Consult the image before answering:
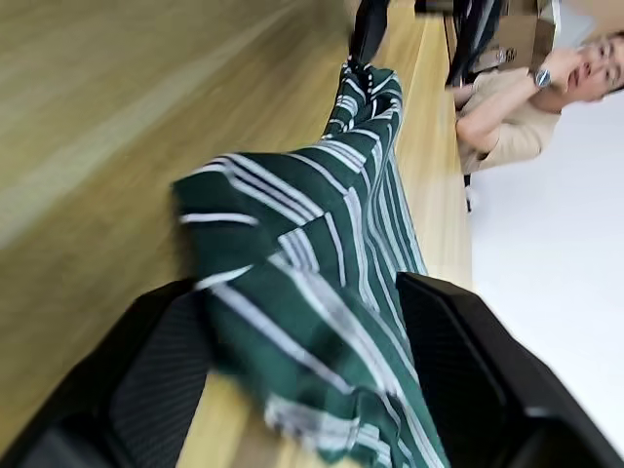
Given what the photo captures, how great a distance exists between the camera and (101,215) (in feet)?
0.250

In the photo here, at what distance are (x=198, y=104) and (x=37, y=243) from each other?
2.66 inches

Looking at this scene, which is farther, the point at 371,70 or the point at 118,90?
the point at 371,70

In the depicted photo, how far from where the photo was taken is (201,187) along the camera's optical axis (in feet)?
0.314

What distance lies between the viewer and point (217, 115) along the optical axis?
11.2cm

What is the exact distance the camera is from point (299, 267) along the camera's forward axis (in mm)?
118

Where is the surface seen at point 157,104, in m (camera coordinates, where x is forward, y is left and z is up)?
(0.092, 0.048, 0.046)

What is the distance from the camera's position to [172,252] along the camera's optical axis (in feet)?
0.289

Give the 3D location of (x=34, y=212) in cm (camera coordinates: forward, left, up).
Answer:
(6.5, 6.2, 0.9)

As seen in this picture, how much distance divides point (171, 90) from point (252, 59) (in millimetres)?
52

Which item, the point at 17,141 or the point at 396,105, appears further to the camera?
the point at 396,105

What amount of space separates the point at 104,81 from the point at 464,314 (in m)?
0.109

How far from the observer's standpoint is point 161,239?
0.286 feet

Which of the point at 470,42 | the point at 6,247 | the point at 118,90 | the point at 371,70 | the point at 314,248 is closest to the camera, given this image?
the point at 6,247

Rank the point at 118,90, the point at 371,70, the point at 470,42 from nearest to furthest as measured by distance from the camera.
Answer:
1. the point at 118,90
2. the point at 470,42
3. the point at 371,70

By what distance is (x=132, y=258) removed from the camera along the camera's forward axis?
8.1 cm

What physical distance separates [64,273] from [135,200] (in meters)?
0.026

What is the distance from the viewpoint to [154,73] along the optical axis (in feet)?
0.304

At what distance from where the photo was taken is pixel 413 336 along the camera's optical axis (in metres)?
0.089

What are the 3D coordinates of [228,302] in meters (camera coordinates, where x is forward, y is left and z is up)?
(0.085, 0.024, -0.015)

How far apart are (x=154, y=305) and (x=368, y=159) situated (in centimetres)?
15.2

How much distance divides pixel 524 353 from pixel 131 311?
87 millimetres

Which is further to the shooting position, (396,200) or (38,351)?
(396,200)
